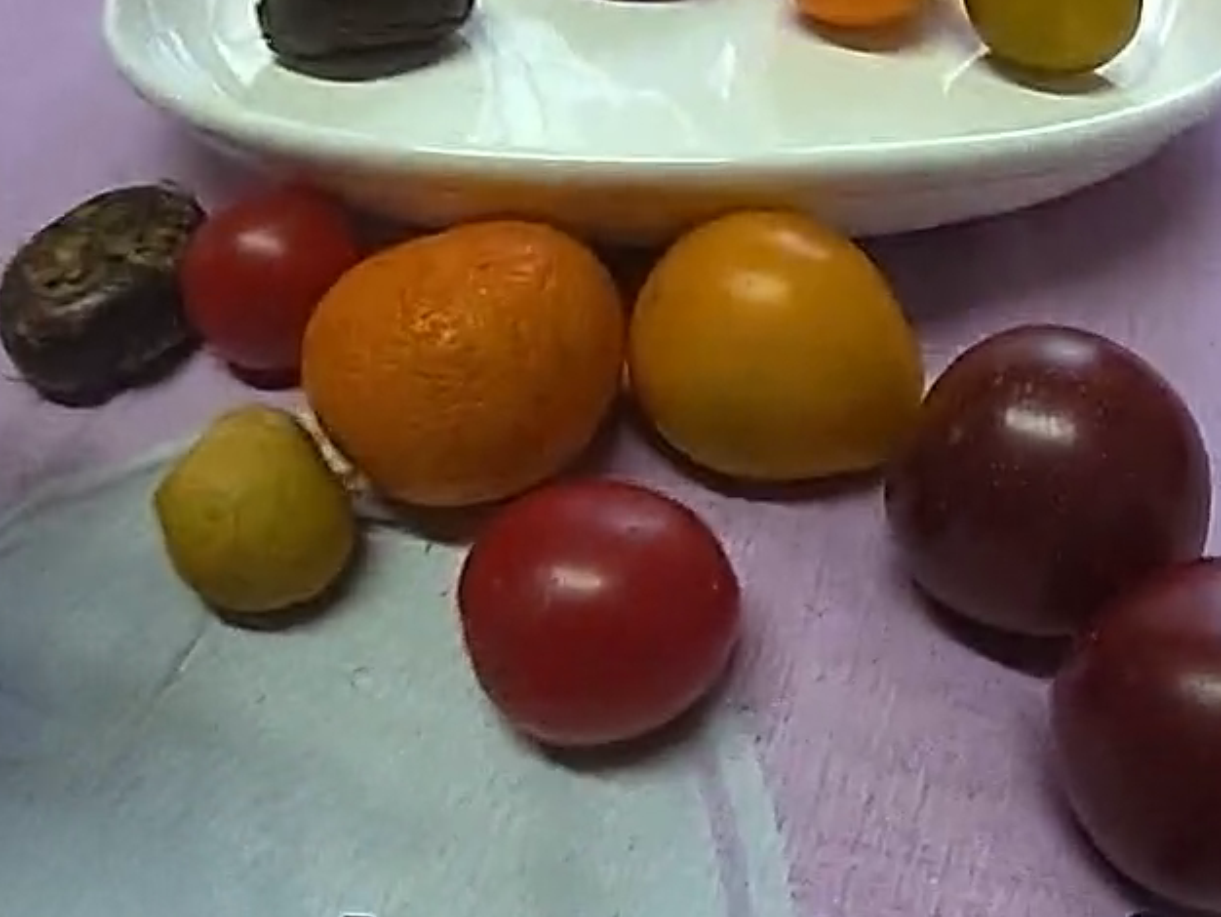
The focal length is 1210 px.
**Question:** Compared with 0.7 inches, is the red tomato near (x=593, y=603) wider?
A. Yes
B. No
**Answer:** A

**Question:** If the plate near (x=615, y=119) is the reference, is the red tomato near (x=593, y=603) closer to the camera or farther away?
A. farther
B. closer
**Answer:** B

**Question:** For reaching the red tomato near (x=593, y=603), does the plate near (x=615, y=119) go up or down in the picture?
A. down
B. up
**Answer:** A

